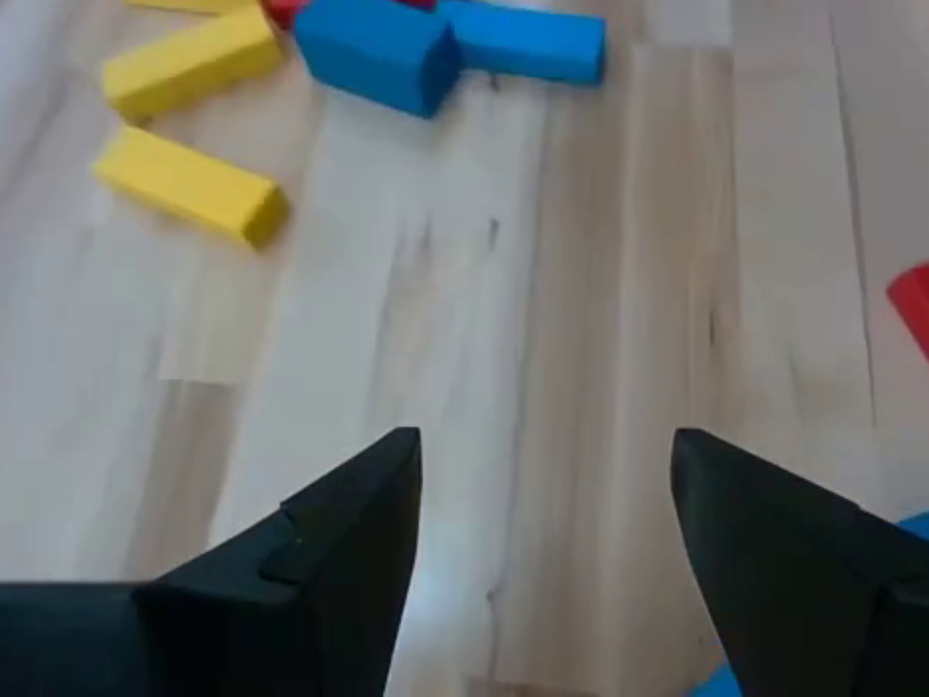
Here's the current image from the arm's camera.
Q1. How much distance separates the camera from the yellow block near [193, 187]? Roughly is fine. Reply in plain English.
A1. The range from the camera to the yellow block near [193, 187] is 25 centimeters.

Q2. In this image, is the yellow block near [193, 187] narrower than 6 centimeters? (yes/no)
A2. yes

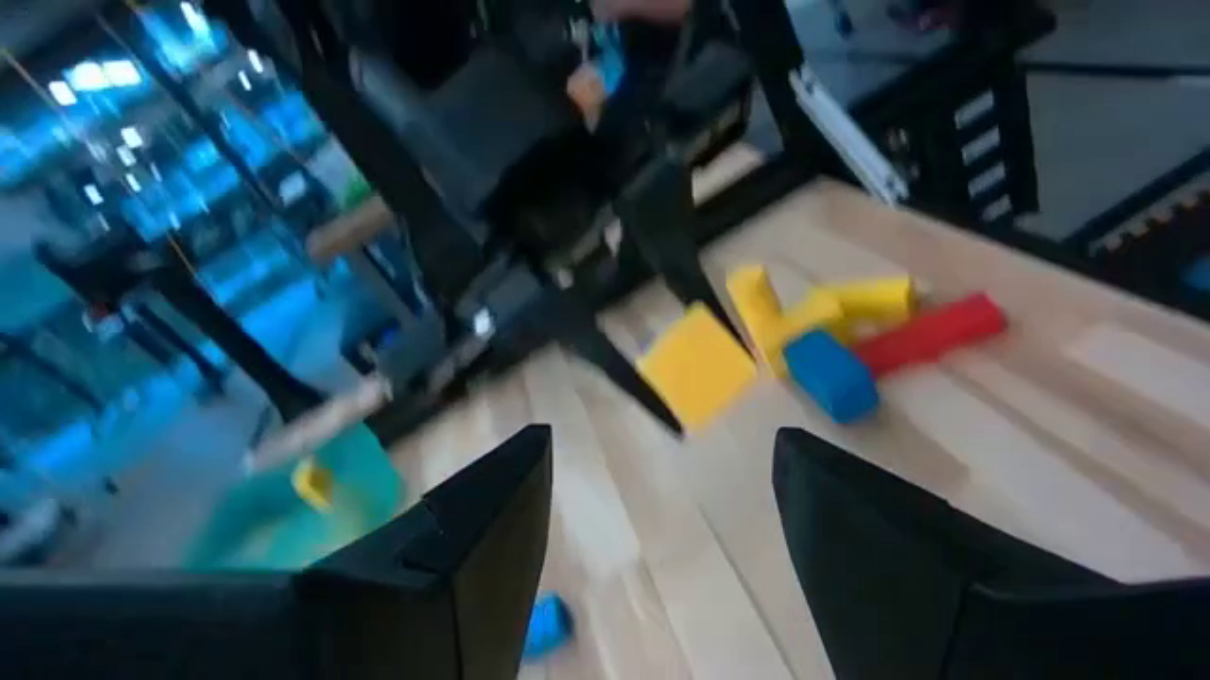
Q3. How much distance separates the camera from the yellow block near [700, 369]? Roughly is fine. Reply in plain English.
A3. The range from the camera to the yellow block near [700, 369] is 20 centimeters.

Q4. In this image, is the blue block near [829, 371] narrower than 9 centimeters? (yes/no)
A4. yes

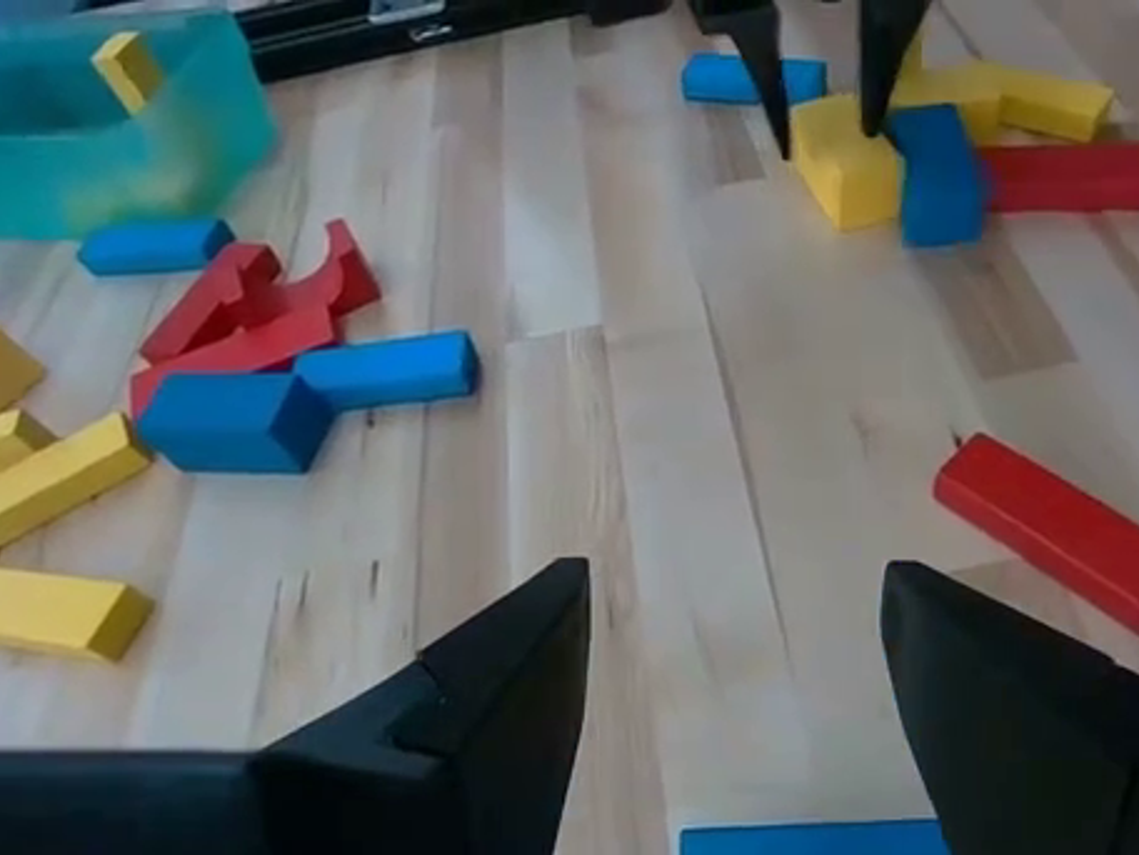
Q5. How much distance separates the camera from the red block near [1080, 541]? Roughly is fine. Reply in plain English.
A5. The range from the camera to the red block near [1080, 541] is 24 centimeters.

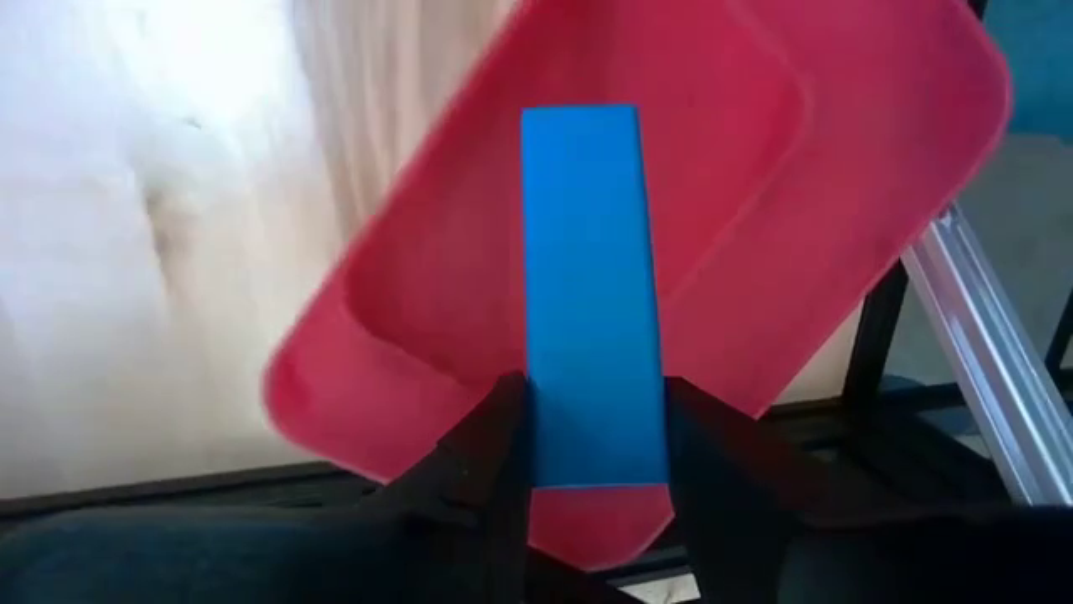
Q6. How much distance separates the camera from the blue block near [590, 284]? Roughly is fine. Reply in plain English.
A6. The range from the camera to the blue block near [590, 284] is 10 centimeters.

